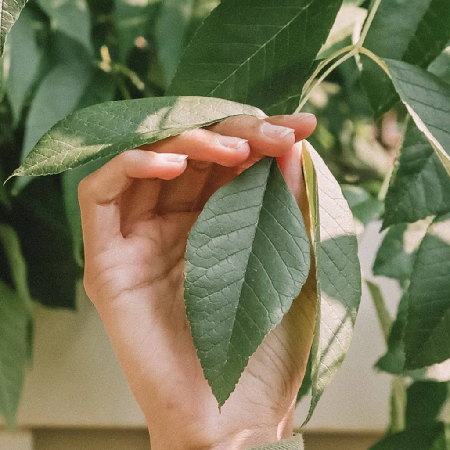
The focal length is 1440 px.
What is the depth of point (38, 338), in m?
0.78
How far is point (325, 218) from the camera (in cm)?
48.1
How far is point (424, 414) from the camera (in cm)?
75.4
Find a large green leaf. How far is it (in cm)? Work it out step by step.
Location: (329, 272)
Opposite edges: (311, 415), (313, 148)
Size in pixels = sqrt((313 - 311)^2 + (415 - 148)^2) = 267 px
Actual size ≈ 8.8 cm
Distance from the camera = focal length * actual size / size in pixels = 1440 * 8.8 / 267 = 47.5 cm
